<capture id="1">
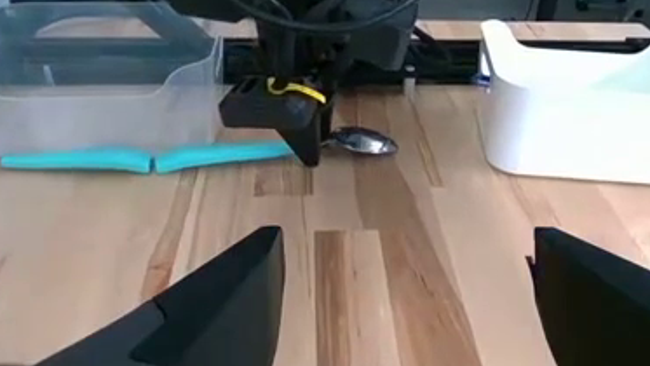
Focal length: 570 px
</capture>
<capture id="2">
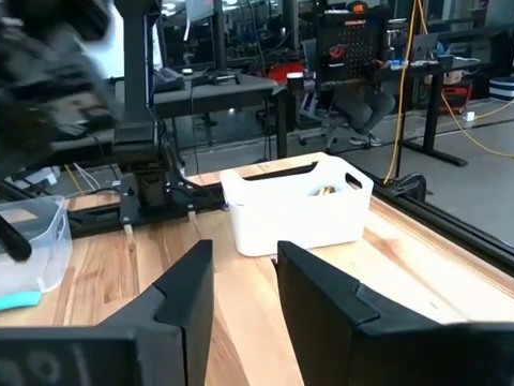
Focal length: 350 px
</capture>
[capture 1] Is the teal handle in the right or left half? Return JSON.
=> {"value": "left"}
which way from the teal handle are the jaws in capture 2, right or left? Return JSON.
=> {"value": "right"}
